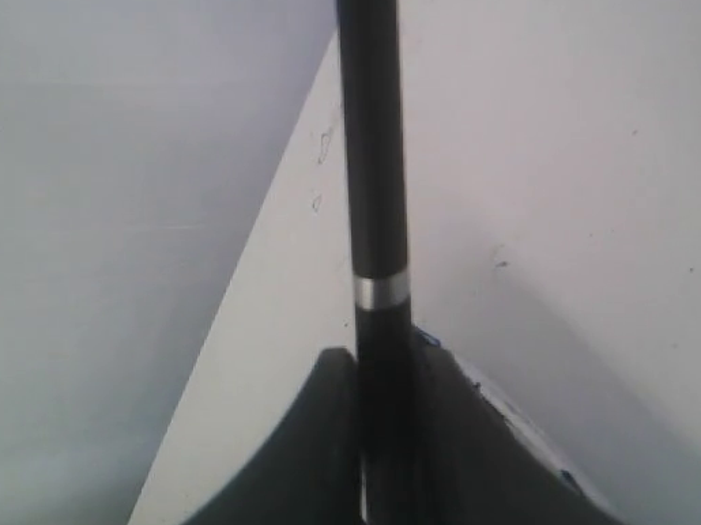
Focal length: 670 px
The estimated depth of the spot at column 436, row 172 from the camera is 220 mm.
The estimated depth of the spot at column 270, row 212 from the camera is 341 mm.
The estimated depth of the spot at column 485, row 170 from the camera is 199 mm.
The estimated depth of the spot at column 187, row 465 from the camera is 487 mm.
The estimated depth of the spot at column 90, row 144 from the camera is 385 mm.
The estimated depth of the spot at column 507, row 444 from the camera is 85 mm.
